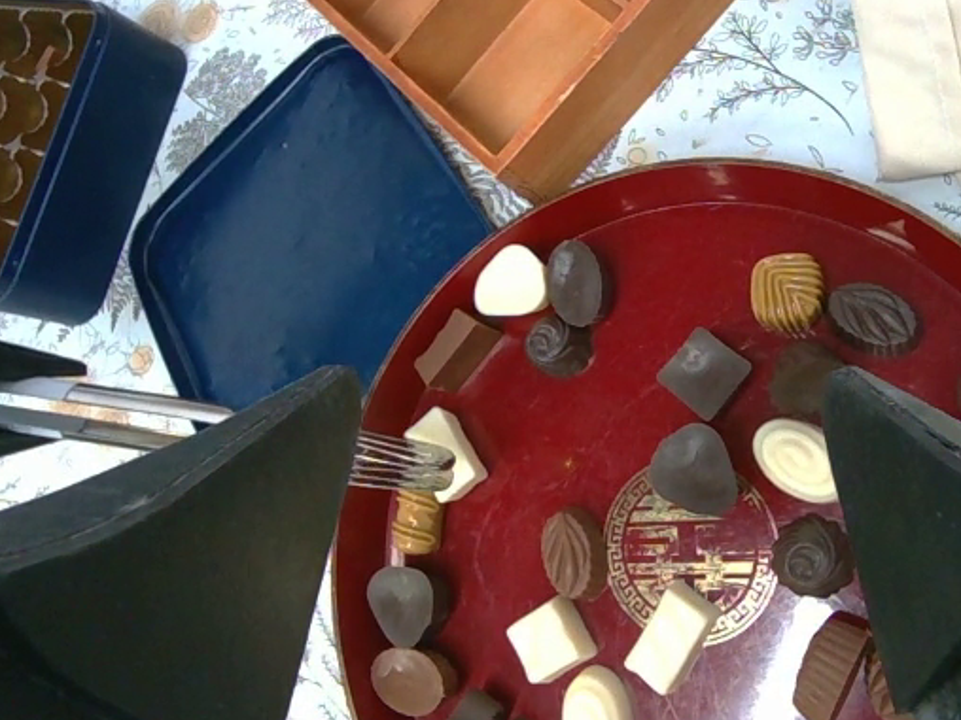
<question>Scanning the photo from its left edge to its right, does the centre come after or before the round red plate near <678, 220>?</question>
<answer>before</answer>
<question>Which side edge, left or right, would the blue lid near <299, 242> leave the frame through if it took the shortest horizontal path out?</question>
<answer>left</answer>
